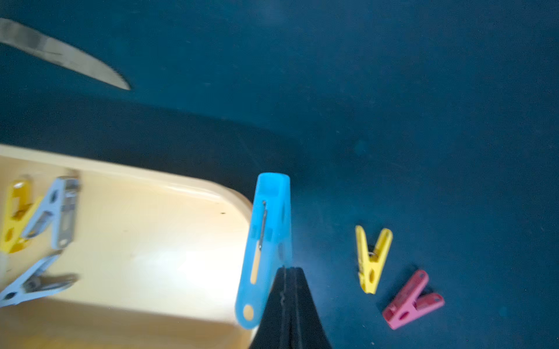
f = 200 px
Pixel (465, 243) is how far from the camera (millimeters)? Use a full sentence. Pixel (465, 243) has a depth from the camera of 193 mm.
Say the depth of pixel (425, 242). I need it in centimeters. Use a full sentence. The estimated depth of pixel (425, 242) from the camera is 19.1 cm.
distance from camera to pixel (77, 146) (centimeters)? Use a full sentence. The distance from the camera to pixel (77, 146) is 17.9 cm.
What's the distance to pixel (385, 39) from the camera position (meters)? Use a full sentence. From where the picture was taken, pixel (385, 39) is about 0.192 m away.
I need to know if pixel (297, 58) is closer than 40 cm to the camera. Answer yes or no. yes
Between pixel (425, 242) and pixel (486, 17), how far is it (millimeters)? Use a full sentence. The vector from pixel (486, 17) to pixel (425, 242) has a length of 221 mm.
